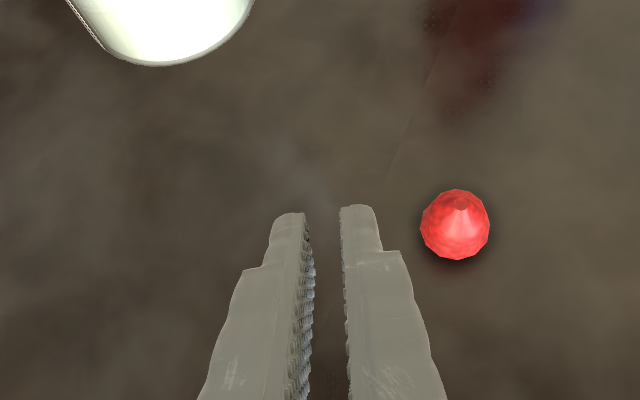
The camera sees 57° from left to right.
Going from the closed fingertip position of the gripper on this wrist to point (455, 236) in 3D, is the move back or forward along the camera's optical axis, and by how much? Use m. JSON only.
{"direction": "forward", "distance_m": 0.040}

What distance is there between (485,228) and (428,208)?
1.02 inches

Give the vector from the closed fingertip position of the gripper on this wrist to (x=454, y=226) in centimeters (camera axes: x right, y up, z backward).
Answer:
(5.4, 0.3, -3.8)

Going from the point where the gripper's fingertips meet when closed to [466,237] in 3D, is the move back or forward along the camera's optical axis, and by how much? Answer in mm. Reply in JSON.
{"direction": "forward", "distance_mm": 40}

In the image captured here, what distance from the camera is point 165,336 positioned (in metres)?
0.268

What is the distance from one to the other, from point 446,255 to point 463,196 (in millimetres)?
29

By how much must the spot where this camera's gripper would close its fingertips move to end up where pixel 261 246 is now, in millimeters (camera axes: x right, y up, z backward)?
(-31, -8, -74)

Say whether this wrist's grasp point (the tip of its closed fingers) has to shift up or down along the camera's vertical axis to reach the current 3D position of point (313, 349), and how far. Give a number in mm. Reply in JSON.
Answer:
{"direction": "down", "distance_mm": 52}

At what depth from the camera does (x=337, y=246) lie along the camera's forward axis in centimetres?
27.7

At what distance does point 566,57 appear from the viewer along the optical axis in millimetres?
307

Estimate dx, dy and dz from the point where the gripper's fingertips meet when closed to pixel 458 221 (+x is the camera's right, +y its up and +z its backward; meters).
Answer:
(0.055, 0.005, -0.036)

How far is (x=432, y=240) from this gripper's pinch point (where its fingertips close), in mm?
69

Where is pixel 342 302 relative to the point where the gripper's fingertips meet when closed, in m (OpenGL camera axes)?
(0.008, -0.032, -0.058)

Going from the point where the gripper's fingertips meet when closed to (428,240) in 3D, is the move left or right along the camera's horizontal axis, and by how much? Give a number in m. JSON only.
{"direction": "right", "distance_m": 0.046}

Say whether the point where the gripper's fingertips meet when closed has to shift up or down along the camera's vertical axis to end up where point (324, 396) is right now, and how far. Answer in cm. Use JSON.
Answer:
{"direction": "down", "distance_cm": 7.0}

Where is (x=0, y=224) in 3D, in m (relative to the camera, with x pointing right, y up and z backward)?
(-0.165, -0.013, -0.302)

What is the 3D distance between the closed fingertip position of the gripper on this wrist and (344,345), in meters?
0.071

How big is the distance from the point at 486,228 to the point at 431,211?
0.025 metres

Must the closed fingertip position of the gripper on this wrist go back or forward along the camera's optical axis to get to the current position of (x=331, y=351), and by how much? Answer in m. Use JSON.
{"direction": "forward", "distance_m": 0.050}

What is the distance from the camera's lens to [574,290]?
0.257m
